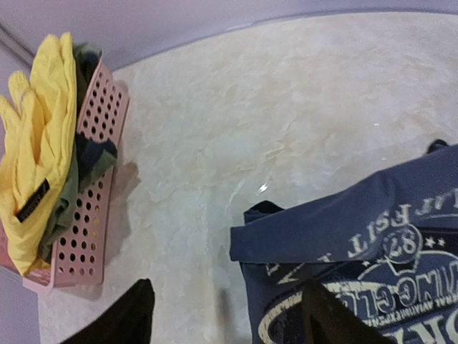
To keep a napkin apart from the pink basket near (79, 252), which side of the photo, right or left, should it be placed on?
(a) left (b) right
Answer:
b
Which answer, left or right, is the true side of the gripper where the small black label near (36, 198) sits in the camera view?
(a) left (b) right
Answer:
a
From the wrist camera's view, which side of the small black label near (36, 198) faces toward the gripper: right or left?
(a) left (b) right
Answer:
b
